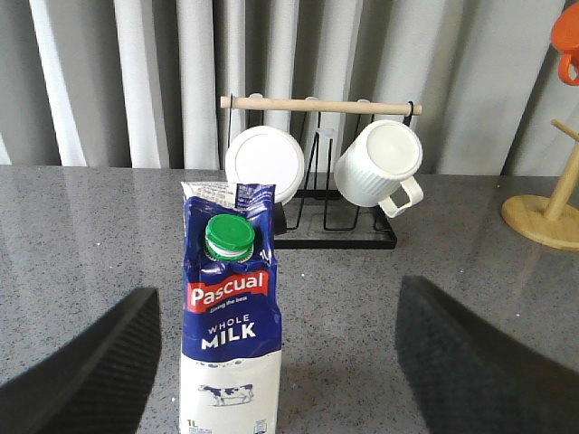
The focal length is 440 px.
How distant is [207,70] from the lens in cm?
63.2

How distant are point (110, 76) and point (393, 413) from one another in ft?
1.900

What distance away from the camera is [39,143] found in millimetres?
703

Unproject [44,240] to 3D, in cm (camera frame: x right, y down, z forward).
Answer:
(-29.8, 5.3, 54.3)

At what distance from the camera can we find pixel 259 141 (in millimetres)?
472

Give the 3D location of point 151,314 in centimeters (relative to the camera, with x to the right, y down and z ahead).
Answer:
(-3.1, 2.6, 10.0)

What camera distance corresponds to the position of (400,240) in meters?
0.605

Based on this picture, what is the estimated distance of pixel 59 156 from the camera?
2.390 feet

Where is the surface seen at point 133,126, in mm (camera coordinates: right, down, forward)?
(-236, -107, 672)

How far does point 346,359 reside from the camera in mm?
431

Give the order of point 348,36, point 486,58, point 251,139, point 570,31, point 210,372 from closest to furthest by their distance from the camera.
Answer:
1. point 210,372
2. point 251,139
3. point 570,31
4. point 348,36
5. point 486,58

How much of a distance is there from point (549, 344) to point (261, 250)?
372mm

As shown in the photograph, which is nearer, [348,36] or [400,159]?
[400,159]

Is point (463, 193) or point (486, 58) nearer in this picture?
point (486, 58)

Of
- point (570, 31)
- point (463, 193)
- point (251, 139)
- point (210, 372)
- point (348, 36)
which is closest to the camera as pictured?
point (210, 372)

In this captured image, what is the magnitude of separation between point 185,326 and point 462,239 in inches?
18.21

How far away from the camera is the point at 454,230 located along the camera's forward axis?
639 millimetres

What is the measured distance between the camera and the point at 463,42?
0.698 meters

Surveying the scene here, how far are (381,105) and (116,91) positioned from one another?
0.402 meters

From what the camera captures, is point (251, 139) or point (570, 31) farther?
point (570, 31)

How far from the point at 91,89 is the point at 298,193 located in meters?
0.337

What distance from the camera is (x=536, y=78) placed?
0.687 m

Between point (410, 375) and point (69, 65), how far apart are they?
2.120 ft
